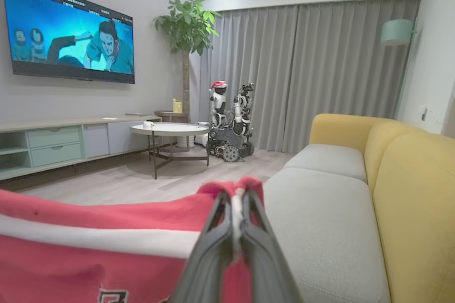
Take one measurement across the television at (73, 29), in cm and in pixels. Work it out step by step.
Actual size ≈ 114.9 cm
Edge pixels: (7, 24), (132, 34)
Apparent size = √((132 − 7)² + (34 − 24)²) = 125 px
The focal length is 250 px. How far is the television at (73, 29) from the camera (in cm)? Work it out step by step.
Depth = focal length × actual size / apparent size = 250 × 114.9 / 125 = 229.8 cm
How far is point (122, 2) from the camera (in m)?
2.56
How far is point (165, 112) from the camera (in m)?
2.98
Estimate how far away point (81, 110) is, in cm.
240.5
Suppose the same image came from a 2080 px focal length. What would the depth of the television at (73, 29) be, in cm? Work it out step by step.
Depth = focal length × actual size / apparent size = 2080 × 114.9 / 125 = 1911.9 cm
